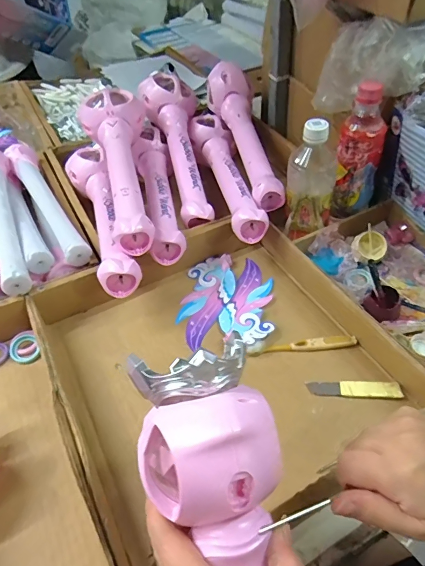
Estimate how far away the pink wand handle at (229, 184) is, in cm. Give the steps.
Edge pixels: (200, 115), (258, 242)
Physical size across the line of sight ≈ 22.2 cm
Apparent size = √((258 - 200)² + (242 - 115)²) = 140 px
Focal length ≈ 400 px
Distance from the camera = focal length · physical size / apparent size = 400 · 22.2 / 140 = 63.4 cm
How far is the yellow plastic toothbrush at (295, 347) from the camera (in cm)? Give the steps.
Edge pixels: (246, 351), (357, 340)
Physical size across the line of sight ≈ 13.6 cm
Apparent size = √((357 - 246)² + (351 - 340)²) = 112 px
Distance from the camera = focal length · physical size / apparent size = 400 · 13.6 / 112 = 48.6 cm
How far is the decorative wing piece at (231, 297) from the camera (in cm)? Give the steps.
Edge pixels: (175, 323), (272, 323)
Physical size across the line of sight ≈ 13.3 cm
Apparent size = 272 - 175 = 97 px
Distance from the camera = focal length · physical size / apparent size = 400 · 13.3 / 97 = 54.8 cm
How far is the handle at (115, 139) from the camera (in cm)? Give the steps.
Edge pixels: (101, 89), (149, 249)
Physical size across the line of sight ≈ 23.7 cm
Apparent size = √((149 - 101)² + (249 - 89)²) = 167 px
Distance from the camera = focal length · physical size / apparent size = 400 · 23.7 / 167 = 56.8 cm
